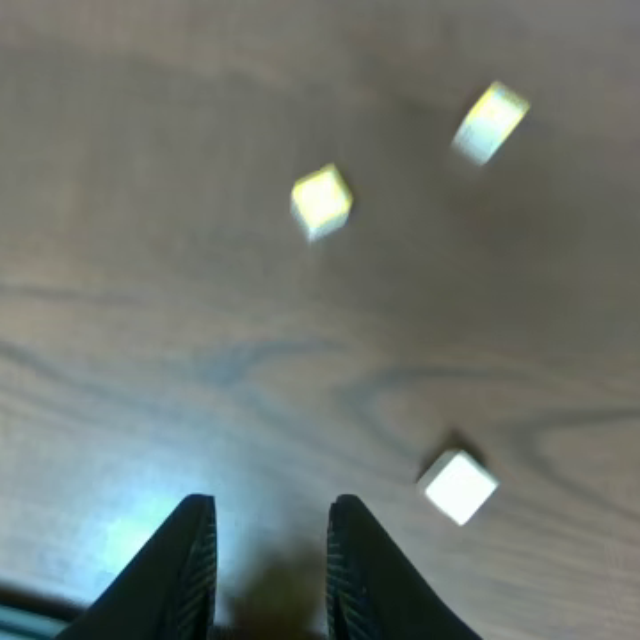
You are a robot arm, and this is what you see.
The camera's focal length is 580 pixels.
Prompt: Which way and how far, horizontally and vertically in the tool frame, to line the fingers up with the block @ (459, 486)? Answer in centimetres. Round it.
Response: 11 centimetres right and 17 centimetres down

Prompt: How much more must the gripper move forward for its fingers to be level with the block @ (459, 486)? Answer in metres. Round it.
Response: Approximately 0.20 metres

